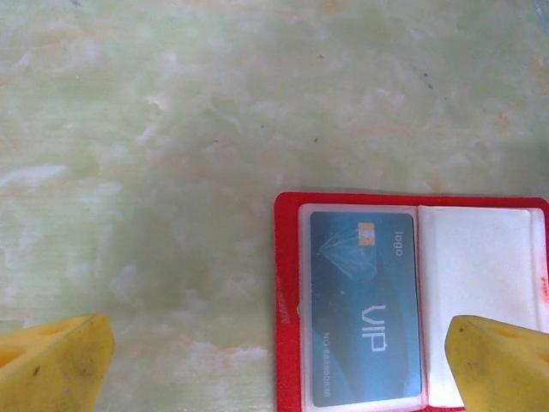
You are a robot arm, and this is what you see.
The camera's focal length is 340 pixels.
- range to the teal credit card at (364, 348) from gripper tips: 7.8cm
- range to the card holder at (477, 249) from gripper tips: 13.1cm
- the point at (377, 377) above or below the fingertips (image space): below
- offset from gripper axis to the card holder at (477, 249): right: 10.3cm, down: 3.2cm
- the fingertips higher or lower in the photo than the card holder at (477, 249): lower
